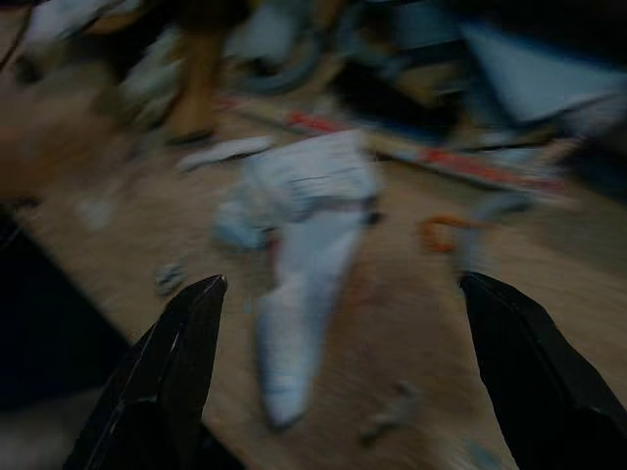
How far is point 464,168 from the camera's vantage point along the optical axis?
0.214 metres

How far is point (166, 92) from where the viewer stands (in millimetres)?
294

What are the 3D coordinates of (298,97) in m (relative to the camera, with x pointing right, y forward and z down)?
(-0.014, 0.274, -0.092)

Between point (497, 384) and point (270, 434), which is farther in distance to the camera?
point (270, 434)

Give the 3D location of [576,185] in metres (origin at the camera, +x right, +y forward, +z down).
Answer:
(0.128, 0.198, -0.023)

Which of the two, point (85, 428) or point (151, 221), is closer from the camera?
point (85, 428)

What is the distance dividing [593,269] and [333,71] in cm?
19.1

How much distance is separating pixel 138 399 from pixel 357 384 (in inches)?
5.45

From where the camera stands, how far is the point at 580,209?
0.195 m

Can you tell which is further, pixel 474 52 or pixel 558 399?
pixel 474 52

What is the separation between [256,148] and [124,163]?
11.0 cm

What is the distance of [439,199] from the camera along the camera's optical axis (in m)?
0.218

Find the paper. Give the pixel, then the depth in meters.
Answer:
[305, 244], 0.212 meters

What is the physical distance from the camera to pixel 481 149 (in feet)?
0.720

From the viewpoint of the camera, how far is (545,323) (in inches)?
3.17

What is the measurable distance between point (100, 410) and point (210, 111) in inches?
9.95

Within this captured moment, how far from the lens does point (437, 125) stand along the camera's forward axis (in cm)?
23.1

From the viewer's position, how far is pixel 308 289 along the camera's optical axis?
0.666 ft
